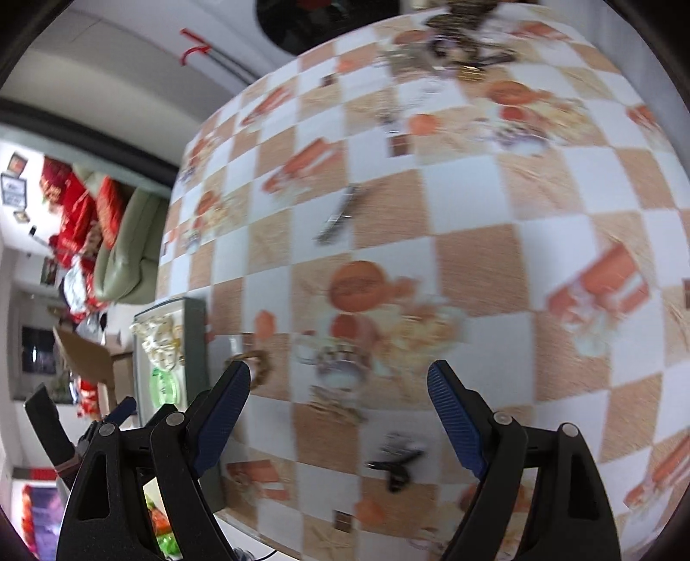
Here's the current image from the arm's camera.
Q1. From where the camera stands, is the spot at column 440, row 332 or the spot at column 203, row 241 closer?
A1. The spot at column 440, row 332.

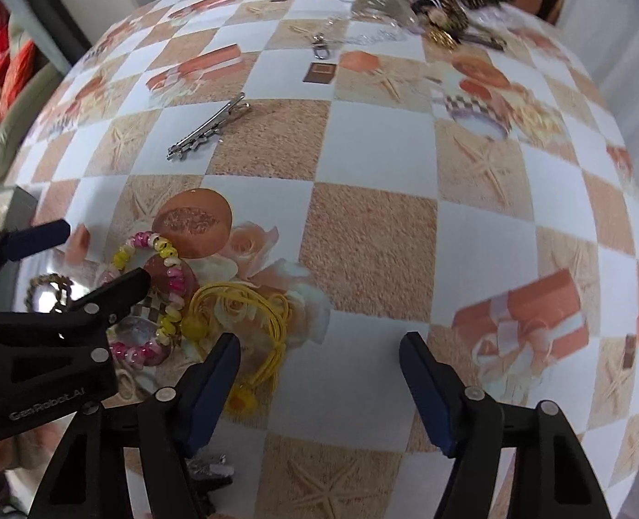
Q2. From where the camera stands, is the spot at column 407, row 359 or the spot at column 551, row 236 closer?
A2. The spot at column 407, row 359.

